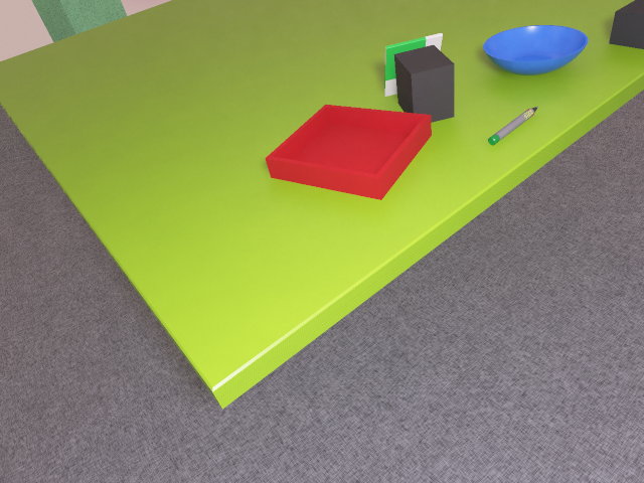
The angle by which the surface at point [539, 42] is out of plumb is 46 degrees.
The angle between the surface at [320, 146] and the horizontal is 0 degrees.
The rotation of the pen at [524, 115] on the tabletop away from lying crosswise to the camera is 41 degrees.
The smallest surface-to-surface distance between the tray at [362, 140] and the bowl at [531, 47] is 0.162 meters.
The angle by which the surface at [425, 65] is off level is 2 degrees.
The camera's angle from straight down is 50 degrees.
